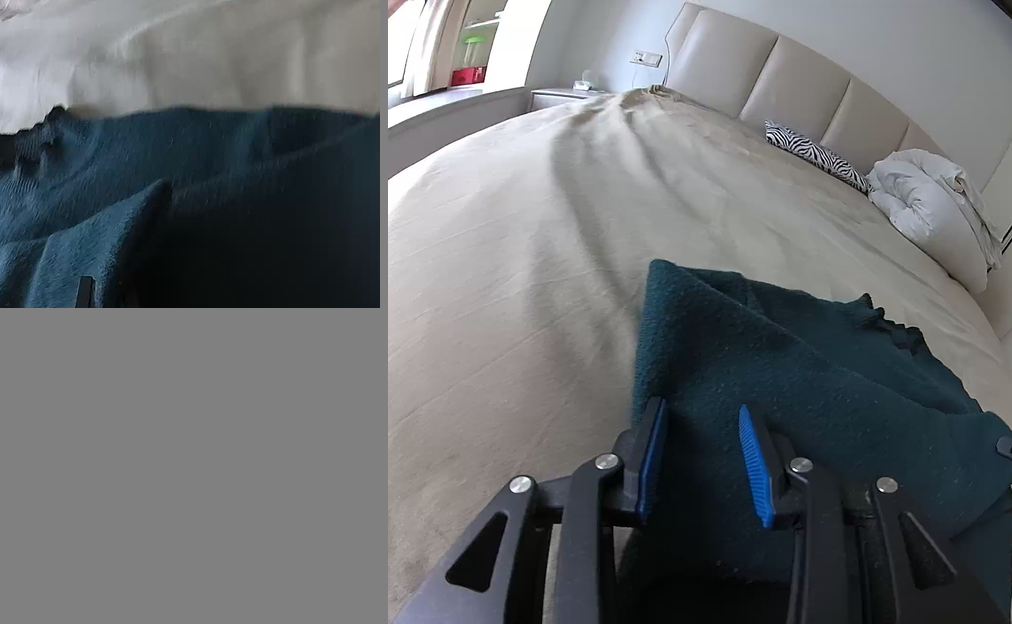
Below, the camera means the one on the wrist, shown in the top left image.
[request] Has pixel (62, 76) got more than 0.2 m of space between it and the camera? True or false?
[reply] true
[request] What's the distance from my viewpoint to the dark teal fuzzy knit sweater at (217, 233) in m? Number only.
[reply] 0.150
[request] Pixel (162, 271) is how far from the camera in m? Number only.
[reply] 0.147
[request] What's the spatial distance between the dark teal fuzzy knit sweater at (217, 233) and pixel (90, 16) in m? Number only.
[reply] 0.340
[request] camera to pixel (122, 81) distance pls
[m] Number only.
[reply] 0.259
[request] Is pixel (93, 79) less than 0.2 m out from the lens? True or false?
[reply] false
